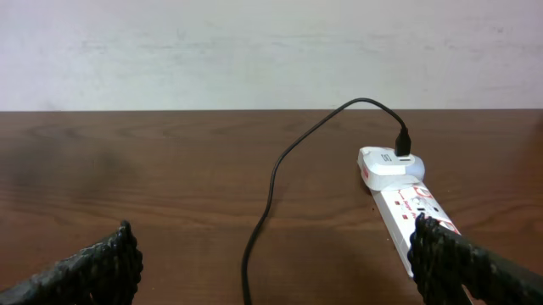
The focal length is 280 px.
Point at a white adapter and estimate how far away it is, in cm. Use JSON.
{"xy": [393, 174], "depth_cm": 31.8}
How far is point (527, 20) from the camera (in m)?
0.51
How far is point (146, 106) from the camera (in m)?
0.62
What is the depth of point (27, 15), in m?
0.54
